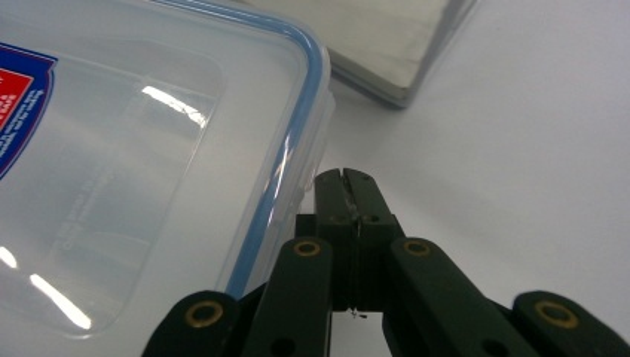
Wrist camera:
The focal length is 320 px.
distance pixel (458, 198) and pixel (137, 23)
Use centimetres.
20.3 centimetres

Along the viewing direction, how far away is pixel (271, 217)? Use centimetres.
14.2 centimetres

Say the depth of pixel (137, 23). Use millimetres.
188 millimetres

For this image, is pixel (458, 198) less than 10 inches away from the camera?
yep

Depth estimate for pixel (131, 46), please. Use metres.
0.184 metres

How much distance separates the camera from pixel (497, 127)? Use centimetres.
16.4 centimetres

